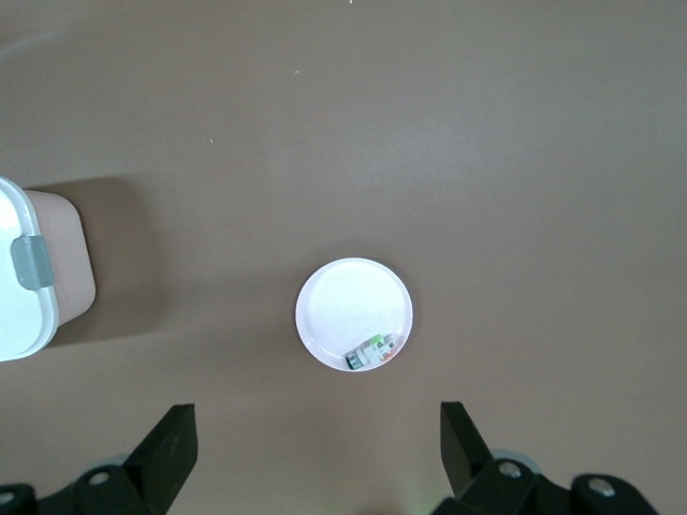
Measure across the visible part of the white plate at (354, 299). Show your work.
True span ≈ 18.3 cm
Edges: (313, 355), (394, 274)
Span in the image = √((394 − 313)² + (355 − 274)²) = 115 px
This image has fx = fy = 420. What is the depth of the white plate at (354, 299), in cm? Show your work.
Depth = focal length × true span ÷ span in the image = 420 × 18.3 ÷ 115 = 66.8 cm
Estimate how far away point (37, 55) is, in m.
0.626
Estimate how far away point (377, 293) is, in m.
0.661
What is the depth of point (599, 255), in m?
0.658
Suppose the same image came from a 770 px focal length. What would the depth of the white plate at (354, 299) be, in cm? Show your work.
Depth = focal length × true span ÷ span in the image = 770 × 18.3 ÷ 115 = 122.5 cm
